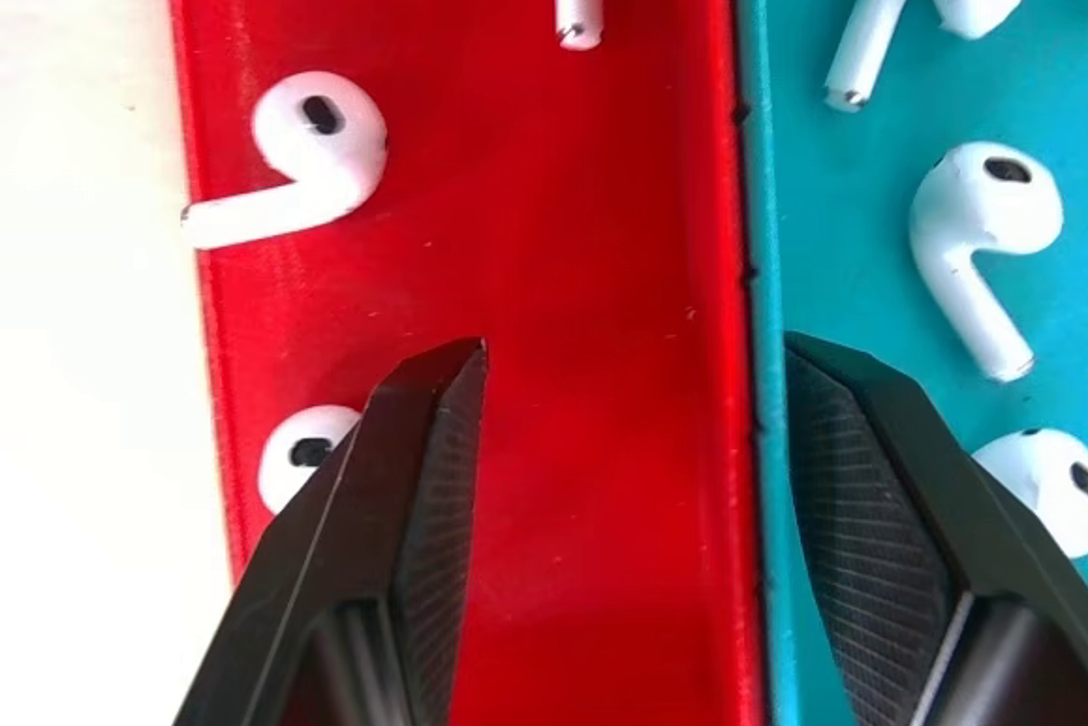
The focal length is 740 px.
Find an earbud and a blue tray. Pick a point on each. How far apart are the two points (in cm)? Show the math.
Earbud: at (320, 130), depth ≈ 10.0 cm
Blue tray: at (1083, 83), depth ≈ 12.1 cm
Gap in the image plane ≈ 11.9 cm
Depth gap = 12.1 - 10.0 = 2.1 cm
Straight-line distance = sqrt(gap in the image plane^2 + depth gap^2) = sqrt(11.9^2 + 2.1^2) = 12.1 cm
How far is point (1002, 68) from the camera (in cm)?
12.2
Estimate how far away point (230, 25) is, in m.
0.122
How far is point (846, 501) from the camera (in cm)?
7.5
